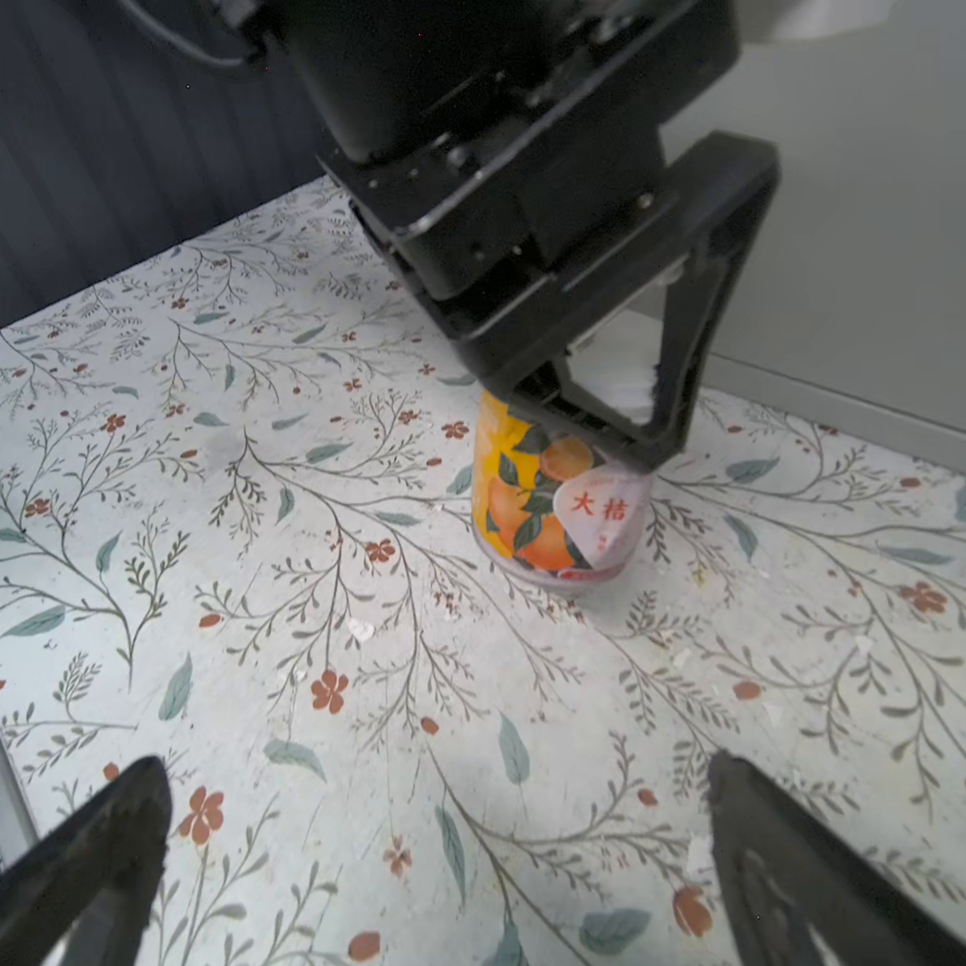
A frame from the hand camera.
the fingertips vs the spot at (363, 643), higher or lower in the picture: Lower.
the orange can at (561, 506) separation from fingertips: 10.0 cm.
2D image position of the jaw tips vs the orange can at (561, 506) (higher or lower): Lower.
